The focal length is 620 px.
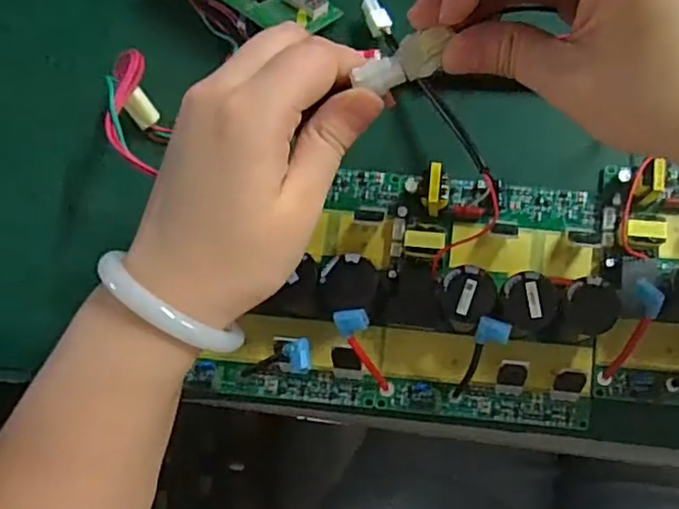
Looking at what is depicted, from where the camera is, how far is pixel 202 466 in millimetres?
888

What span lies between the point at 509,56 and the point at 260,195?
0.355ft

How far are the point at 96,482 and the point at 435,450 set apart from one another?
30.0 centimetres

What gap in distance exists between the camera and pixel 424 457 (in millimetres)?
497

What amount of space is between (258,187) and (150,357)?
8.1 cm

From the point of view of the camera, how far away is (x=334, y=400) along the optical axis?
1.168 ft

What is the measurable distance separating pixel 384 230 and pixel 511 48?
0.154 metres

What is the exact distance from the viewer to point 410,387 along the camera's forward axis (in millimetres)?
351

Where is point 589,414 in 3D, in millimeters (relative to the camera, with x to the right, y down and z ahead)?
(141, 91, 330)

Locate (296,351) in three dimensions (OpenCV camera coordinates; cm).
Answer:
(-2.0, 4.9, 31.6)

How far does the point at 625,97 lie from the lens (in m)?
0.214

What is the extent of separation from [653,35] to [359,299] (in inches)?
7.05

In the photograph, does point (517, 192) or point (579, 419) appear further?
point (517, 192)

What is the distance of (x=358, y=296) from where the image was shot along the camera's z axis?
1.041 feet

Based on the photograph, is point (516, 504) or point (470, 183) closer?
point (470, 183)

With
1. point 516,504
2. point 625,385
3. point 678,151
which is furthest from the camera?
point 516,504

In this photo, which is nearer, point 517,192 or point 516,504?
point 517,192

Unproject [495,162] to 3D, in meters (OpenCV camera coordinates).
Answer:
(0.099, -0.057, 0.384)

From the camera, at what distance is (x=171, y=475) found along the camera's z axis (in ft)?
2.604

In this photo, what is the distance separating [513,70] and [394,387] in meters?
0.191

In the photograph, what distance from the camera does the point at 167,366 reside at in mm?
261

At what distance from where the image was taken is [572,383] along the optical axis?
12.59 inches

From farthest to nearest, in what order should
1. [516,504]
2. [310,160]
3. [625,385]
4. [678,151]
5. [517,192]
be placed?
[516,504]
[517,192]
[625,385]
[310,160]
[678,151]
